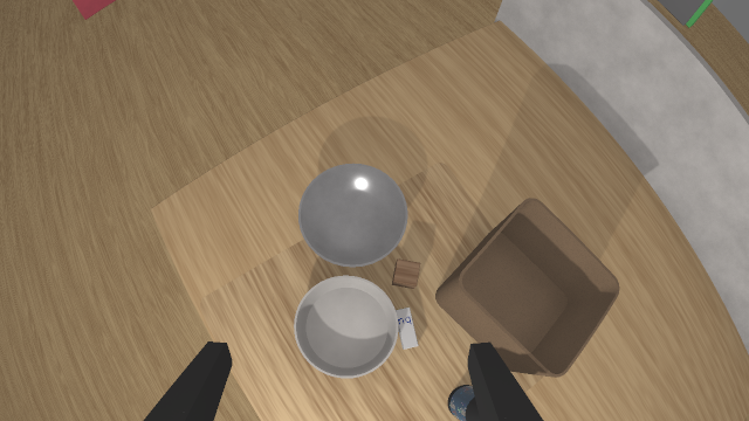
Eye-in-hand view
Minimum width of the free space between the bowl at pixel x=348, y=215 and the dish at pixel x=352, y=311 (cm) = 1.2
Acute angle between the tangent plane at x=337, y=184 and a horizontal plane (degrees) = 48
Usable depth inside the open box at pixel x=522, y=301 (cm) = 12.4
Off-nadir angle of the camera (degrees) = 20
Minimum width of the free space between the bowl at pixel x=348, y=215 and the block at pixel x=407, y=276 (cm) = 1.4
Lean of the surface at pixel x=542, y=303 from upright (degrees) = 90
